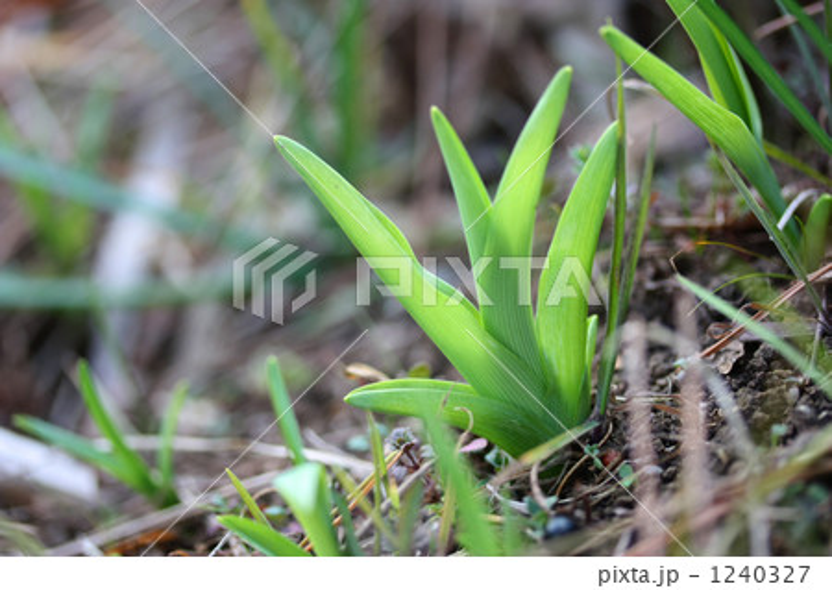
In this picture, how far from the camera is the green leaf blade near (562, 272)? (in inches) The green leaf blade near (562, 272) sits about 11.7 inches away.
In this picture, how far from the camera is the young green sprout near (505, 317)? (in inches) The young green sprout near (505, 317) sits about 11.6 inches away.
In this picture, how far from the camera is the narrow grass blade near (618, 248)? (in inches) The narrow grass blade near (618, 248) sits about 12.4 inches away.
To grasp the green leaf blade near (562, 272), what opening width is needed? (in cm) That'd be about 1.3 centimeters.
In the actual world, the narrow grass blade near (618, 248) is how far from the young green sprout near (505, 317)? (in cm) 4.2 centimeters
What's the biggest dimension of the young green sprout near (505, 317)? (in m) I'd put the young green sprout near (505, 317) at 0.091 meters.
